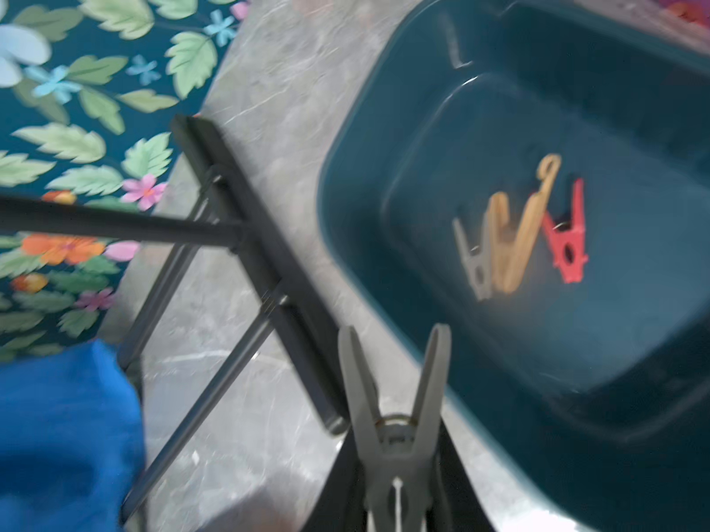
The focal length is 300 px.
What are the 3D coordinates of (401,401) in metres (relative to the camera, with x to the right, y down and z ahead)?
(0.038, 0.098, 0.231)

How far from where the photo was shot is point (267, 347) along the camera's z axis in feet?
1.061

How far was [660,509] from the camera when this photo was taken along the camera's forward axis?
109 mm

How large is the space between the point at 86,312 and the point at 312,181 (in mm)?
563

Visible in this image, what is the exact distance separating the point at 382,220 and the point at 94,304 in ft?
2.020

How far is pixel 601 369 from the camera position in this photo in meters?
0.151

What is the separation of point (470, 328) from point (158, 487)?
19.82 inches

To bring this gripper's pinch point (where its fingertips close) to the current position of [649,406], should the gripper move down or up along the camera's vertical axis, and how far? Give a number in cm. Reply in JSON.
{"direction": "down", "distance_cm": 2.0}

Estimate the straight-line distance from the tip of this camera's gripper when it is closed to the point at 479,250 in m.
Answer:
0.134

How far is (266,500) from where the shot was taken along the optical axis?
32.3cm

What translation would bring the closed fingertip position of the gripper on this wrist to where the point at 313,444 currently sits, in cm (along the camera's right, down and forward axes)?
(-4.9, 10.6, 19.1)

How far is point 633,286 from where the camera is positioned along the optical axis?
143mm

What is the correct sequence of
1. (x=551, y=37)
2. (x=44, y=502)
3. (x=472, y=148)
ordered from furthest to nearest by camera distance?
(x=44, y=502)
(x=472, y=148)
(x=551, y=37)

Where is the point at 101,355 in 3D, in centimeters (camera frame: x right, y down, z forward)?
(-35.5, 11.7, 47.1)

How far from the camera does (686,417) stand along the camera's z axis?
127mm

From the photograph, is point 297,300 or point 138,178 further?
point 138,178

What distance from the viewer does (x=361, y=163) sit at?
8.30 inches

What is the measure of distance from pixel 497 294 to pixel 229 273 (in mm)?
296

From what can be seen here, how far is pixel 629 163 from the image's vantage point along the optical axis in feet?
0.476

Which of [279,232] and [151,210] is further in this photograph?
[151,210]

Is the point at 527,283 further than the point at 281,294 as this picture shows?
No

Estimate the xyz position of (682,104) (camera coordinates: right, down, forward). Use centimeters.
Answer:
(14.6, -6.7, 11.5)

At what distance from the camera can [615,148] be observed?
0.489 ft

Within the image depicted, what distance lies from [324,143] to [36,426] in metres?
0.486

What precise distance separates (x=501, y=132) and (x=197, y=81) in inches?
15.51

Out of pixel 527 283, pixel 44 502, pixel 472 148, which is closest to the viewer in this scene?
pixel 527 283

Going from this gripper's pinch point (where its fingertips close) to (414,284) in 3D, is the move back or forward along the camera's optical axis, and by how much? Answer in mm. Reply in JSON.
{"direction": "forward", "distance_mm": 119}
